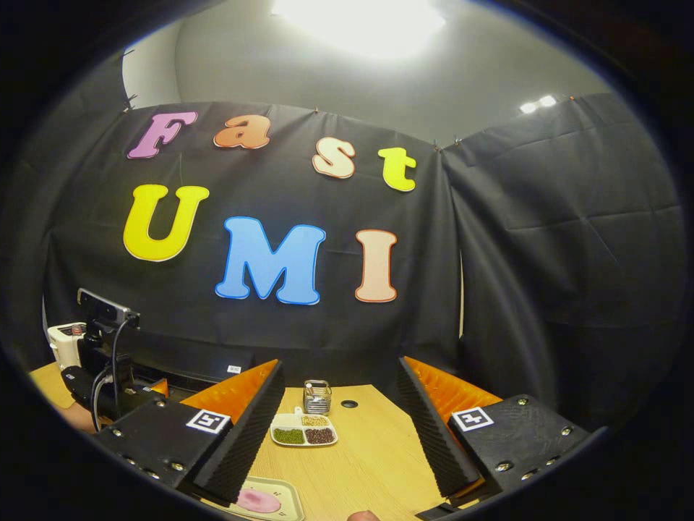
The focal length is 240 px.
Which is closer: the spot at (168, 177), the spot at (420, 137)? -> The spot at (168, 177) is in front.
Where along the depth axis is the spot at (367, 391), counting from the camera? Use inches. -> Somewhere near 27 inches.
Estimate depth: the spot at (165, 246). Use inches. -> About 22 inches from the camera.
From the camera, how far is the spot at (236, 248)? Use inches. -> 25 inches from the camera.
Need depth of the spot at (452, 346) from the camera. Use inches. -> 31 inches, roughly.
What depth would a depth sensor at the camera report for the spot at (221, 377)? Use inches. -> Roughly 14 inches from the viewpoint.
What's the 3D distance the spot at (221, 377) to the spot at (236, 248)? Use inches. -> It's about 17 inches.
